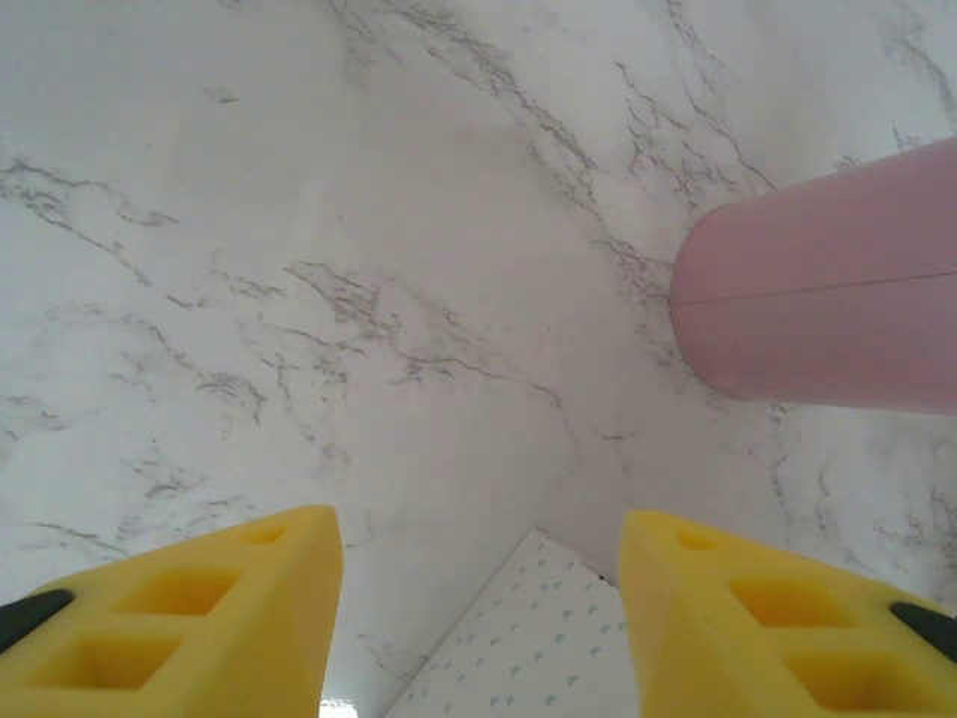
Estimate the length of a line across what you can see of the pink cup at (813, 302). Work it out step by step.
Real span ≈ 9.5 cm
Endpoints: (813, 180), (813, 403)
Apparent span = 403 - 180 = 223 px
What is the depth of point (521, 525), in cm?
26.4
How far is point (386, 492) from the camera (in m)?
0.241
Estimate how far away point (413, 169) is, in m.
0.245
